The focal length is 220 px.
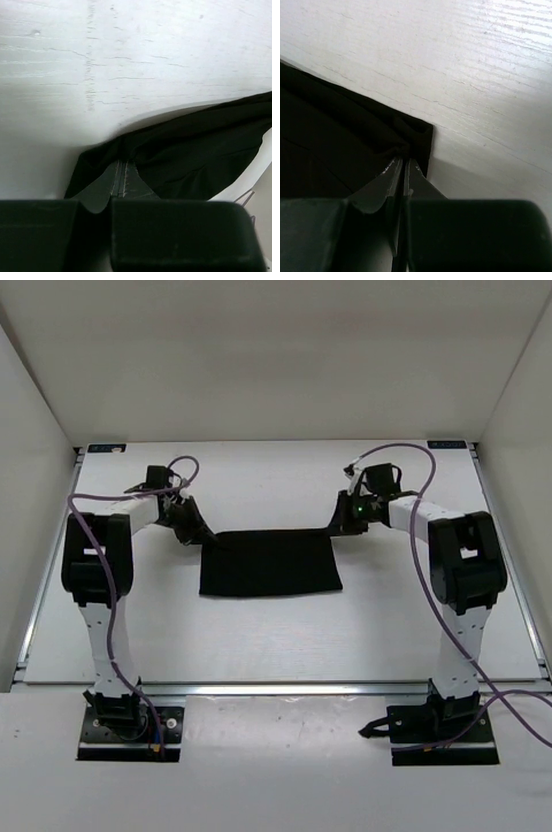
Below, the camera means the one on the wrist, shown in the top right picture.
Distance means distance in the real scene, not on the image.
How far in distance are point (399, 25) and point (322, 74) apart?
0.095 meters

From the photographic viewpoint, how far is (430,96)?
153 mm

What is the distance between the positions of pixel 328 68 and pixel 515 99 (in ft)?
0.529

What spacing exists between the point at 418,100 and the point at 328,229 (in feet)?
0.430

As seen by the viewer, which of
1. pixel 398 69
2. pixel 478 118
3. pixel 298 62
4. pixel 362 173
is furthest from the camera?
pixel 298 62

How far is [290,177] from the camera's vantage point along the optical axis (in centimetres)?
26.5

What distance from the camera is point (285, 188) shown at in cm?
27.8

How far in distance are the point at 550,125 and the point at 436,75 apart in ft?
0.243

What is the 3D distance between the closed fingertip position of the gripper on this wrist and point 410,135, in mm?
25

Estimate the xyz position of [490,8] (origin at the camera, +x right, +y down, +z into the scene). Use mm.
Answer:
(41, -71, 123)

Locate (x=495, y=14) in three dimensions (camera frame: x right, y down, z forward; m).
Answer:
(0.044, -0.066, 0.122)

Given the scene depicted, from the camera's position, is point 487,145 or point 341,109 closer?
point 487,145

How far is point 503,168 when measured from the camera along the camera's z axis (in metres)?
0.137

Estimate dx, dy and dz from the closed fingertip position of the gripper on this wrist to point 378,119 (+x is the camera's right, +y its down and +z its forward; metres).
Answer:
(-0.023, -0.032, 0.030)

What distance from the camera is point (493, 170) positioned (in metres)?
0.141

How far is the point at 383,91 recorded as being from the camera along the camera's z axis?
0.173 meters

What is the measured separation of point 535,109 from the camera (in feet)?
0.398

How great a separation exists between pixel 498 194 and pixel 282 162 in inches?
9.84

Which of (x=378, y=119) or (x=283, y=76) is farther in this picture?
(x=283, y=76)

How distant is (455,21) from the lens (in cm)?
13.3

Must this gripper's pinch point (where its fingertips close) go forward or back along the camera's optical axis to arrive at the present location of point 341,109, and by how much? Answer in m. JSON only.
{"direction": "forward", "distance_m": 0.050}

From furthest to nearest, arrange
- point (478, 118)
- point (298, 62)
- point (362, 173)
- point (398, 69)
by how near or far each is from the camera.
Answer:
point (298, 62)
point (362, 173)
point (398, 69)
point (478, 118)

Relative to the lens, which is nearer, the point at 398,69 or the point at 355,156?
the point at 398,69

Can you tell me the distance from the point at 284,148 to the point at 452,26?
9.01 inches

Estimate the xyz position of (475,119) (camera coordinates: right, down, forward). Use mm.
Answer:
(37, -10, 140)

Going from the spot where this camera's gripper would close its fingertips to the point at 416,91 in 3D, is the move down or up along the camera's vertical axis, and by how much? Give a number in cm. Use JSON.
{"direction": "up", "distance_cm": 5.0}

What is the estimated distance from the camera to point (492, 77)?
129 millimetres
